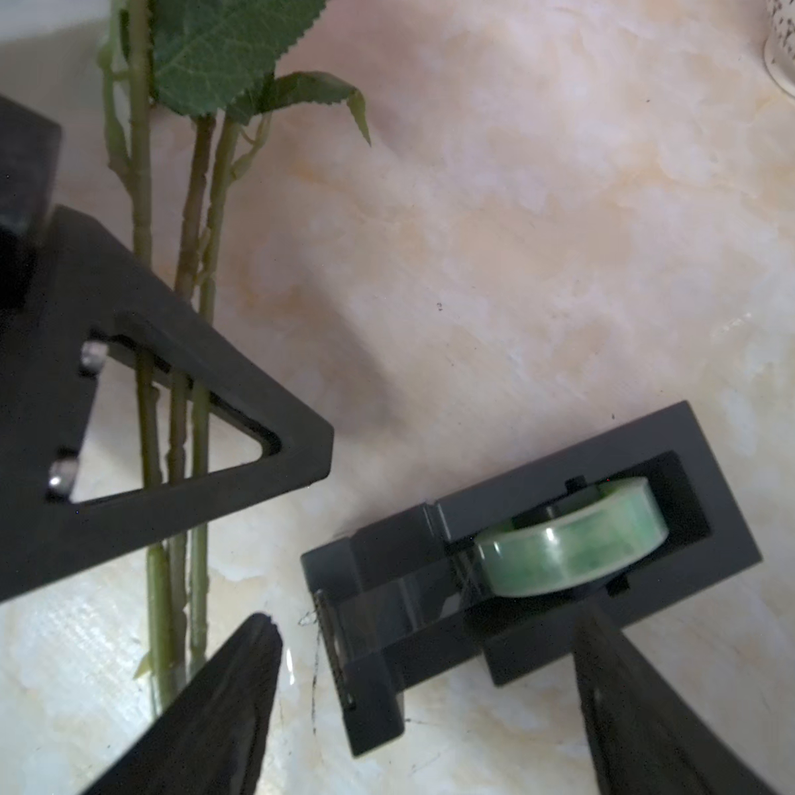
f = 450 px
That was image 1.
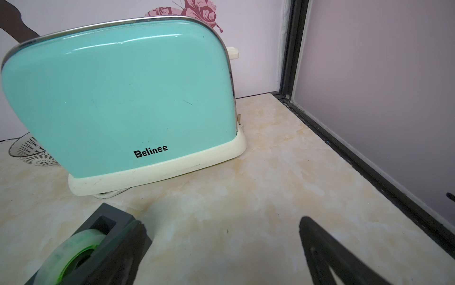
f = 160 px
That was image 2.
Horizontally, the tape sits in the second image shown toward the left.
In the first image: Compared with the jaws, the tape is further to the right in the image.
